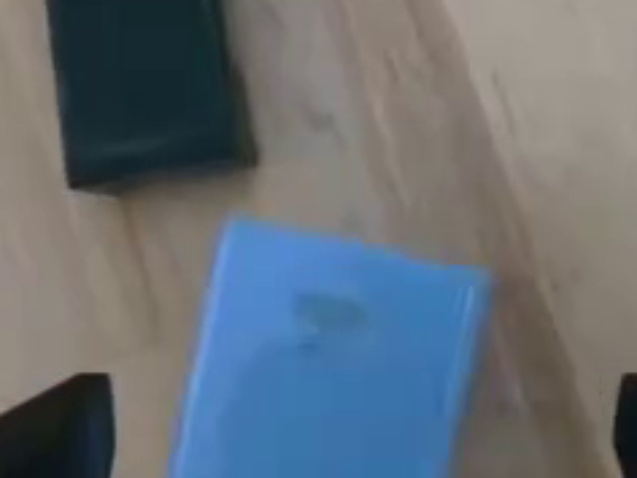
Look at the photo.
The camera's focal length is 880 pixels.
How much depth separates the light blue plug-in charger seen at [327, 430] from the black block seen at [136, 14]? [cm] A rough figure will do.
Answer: 3
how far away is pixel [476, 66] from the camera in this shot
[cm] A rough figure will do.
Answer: 16
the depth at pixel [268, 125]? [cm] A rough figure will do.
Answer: 17
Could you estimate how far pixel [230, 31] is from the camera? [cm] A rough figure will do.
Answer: 16
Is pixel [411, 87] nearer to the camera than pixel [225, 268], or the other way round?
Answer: pixel [225, 268]
